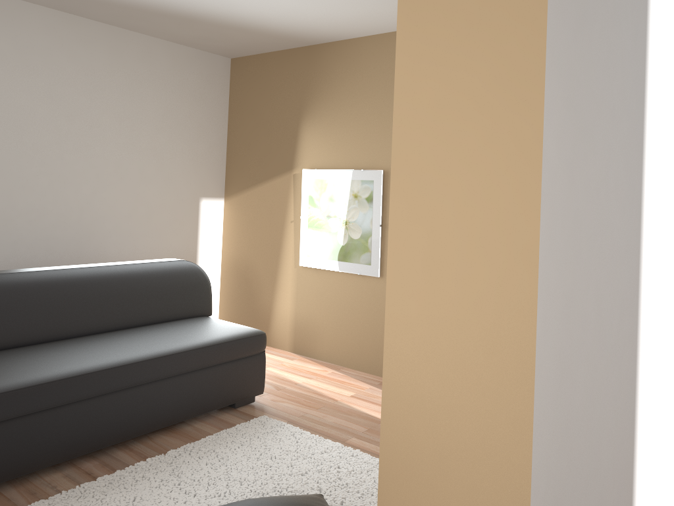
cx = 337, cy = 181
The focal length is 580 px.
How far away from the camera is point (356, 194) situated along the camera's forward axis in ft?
14.9

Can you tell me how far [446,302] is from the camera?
898 millimetres

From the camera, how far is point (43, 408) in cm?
261

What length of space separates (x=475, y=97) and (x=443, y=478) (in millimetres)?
585

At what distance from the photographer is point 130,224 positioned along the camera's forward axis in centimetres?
477

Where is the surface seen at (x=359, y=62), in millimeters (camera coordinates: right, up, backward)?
(181, 950, -4627)

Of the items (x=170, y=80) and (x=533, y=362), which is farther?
(x=170, y=80)

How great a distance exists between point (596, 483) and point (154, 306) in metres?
3.16

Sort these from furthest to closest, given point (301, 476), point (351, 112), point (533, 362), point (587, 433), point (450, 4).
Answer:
1. point (351, 112)
2. point (301, 476)
3. point (587, 433)
4. point (450, 4)
5. point (533, 362)

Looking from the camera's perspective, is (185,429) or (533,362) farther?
(185,429)

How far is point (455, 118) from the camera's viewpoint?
0.90m

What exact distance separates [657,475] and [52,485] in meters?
2.44

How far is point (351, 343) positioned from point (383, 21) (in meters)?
2.47

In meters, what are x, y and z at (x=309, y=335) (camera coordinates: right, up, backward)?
(-0.23, -1.28, -4.82)

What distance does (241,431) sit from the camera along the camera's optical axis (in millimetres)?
3177

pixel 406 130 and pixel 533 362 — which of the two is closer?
pixel 533 362

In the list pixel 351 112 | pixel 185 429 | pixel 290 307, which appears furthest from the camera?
pixel 290 307

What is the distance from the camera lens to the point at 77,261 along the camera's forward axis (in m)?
4.42

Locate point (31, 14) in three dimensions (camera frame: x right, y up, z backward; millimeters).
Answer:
(-2171, 1188, -4123)

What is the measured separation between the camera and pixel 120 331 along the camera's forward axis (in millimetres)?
3489

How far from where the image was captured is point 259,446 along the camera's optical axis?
9.89ft

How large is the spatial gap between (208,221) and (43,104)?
5.86 ft

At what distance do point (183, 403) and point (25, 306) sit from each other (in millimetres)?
1013
